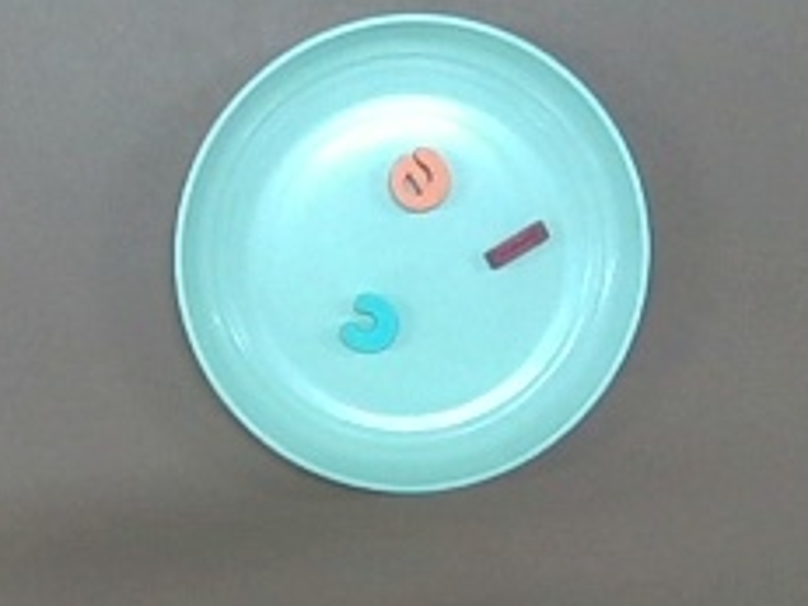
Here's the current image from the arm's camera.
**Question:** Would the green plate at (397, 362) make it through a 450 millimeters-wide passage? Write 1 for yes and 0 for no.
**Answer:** 1

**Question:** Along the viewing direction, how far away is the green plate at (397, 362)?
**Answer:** Its depth is about 58.8 centimeters.

